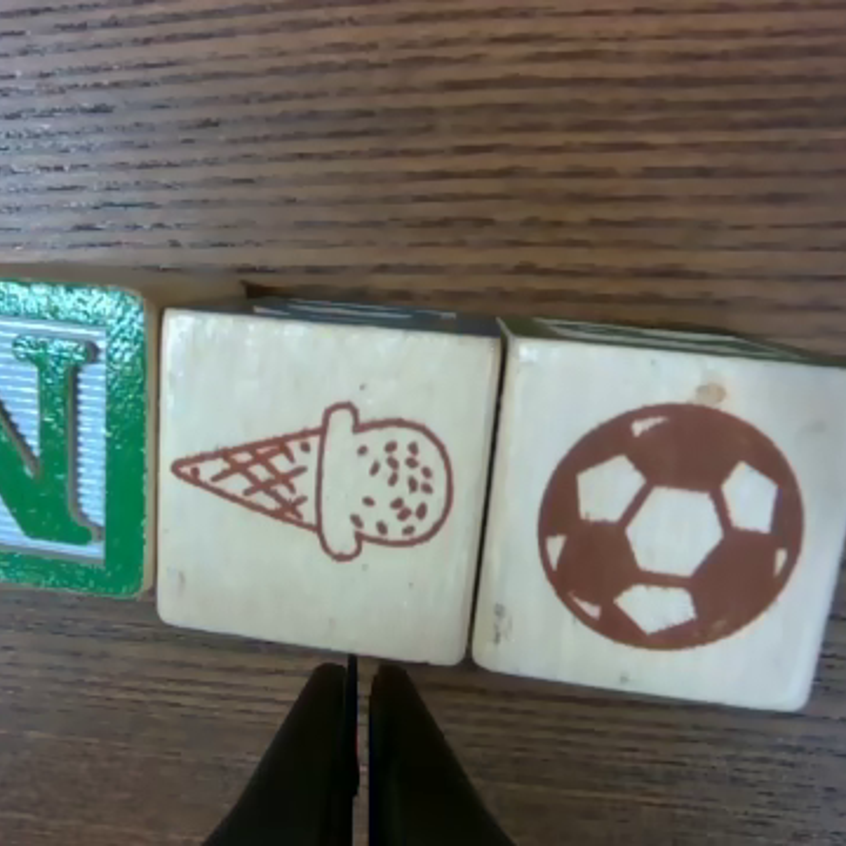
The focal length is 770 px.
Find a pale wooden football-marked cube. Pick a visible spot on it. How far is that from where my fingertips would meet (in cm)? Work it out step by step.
Where the fingertips would meet: pixel (359, 700), depth: about 9.5 cm
Pale wooden football-marked cube: pixel (680, 454), depth: about 6.2 cm
Forward = object depth - fingertip depth = 6.2 - 9.5 = -3.3 cm
Right of the fingertips: about 2.6 cm
Down from the fingertips: about -3.2 cm
Distance = sqrt(forward^2 + right^2 + down^2) = sqrt((-3.3)^2 + 2.6^2 + (-3.2)^2) = 5.3 cm
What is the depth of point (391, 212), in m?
0.091
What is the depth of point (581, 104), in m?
0.086
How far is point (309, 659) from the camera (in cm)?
10.6
